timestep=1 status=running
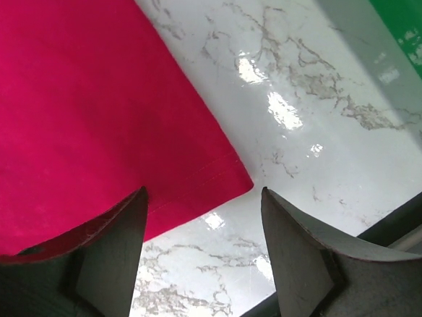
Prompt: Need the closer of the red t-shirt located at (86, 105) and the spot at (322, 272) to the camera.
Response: The spot at (322, 272).

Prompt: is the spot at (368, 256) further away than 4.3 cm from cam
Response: Yes.

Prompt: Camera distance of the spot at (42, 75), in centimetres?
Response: 13.2 cm.

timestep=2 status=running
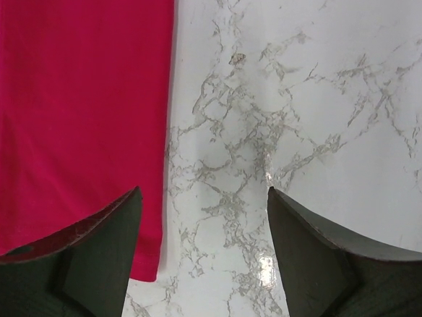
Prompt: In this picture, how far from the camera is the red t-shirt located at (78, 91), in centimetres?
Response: 21.7 cm.

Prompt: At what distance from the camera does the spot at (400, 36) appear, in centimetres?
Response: 20.6 cm.

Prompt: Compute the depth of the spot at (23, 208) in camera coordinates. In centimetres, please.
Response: 22.7 cm.

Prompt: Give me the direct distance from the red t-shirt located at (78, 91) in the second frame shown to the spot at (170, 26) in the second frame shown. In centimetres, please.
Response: 8.6 cm.

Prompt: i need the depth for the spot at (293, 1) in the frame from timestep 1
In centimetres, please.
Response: 12.4 cm.

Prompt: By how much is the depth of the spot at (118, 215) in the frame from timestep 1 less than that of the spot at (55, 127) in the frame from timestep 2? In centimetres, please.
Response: 11.5 cm.

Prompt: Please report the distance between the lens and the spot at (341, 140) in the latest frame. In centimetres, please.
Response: 21.5 cm.

